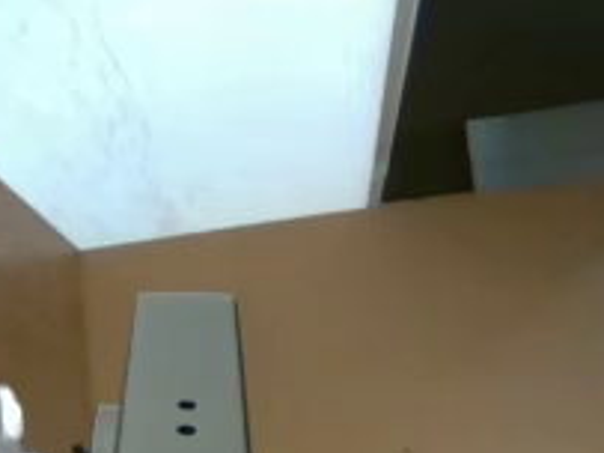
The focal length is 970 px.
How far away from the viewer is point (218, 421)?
0.101 metres

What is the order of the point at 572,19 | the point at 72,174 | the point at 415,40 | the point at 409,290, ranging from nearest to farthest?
the point at 415,40 < the point at 72,174 < the point at 572,19 < the point at 409,290

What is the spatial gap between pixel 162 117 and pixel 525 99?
0.536 m

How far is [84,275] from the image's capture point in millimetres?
1170

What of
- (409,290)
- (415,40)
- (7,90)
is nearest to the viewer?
(7,90)

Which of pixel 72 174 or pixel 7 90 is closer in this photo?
pixel 7 90

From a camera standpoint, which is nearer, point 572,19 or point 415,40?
point 415,40

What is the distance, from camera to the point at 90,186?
96.0 cm

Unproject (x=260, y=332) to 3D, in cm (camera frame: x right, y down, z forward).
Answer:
(-5.2, 12.5, 114.3)

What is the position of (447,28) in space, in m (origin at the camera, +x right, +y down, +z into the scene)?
(0.137, -0.191, 1.008)

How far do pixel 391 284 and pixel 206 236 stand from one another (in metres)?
0.226

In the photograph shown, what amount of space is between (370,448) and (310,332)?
0.150 metres

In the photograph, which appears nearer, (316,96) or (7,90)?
(7,90)

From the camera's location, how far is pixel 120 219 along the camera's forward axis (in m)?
1.079

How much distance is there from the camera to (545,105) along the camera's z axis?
1.195m

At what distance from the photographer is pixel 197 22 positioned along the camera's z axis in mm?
660

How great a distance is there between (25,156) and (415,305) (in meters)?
0.499

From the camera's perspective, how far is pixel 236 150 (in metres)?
0.915

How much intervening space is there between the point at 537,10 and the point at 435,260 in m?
0.296

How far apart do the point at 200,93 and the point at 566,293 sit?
0.548m

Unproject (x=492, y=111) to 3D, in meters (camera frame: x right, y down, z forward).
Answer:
(0.216, -0.130, 1.200)

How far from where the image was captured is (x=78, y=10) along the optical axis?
2.033 ft

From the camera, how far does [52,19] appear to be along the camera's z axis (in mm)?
622
